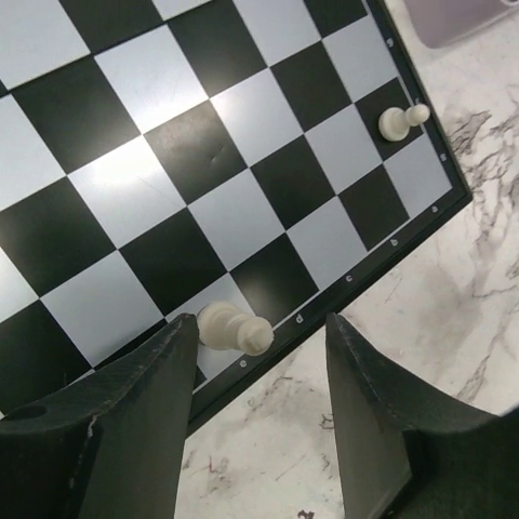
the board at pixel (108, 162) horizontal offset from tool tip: left by 5.7 centimeters
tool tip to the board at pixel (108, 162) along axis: 5.9 centimeters
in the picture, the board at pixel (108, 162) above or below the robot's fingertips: above
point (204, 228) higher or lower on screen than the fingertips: higher
